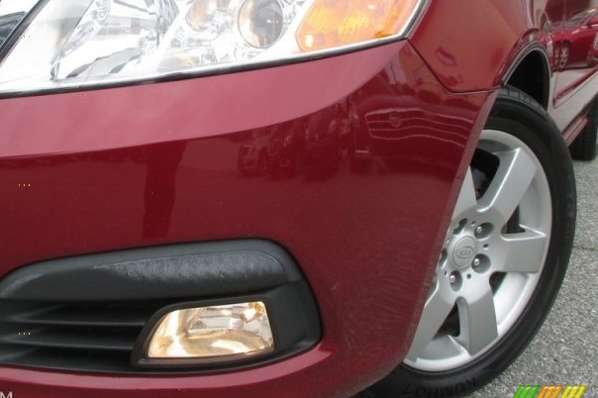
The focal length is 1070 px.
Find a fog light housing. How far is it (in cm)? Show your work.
Position in the image: (213, 333)
Edge pixels: (149, 340), (270, 327)
Span in pixels = sqrt((270 - 149)^2 + (340 - 327)^2) = 122 px
Physical span ≈ 18.8 cm
Distance from the camera = focal length * physical span / span in pixels = 1070 * 18.8 / 122 = 164.9 cm
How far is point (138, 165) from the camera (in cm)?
154.6
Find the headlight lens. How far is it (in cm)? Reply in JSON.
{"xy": [205, 27], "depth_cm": 164.1}
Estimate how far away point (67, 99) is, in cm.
157.7
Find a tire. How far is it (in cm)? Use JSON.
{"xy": [493, 257], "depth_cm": 209.3}
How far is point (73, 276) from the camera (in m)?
1.585
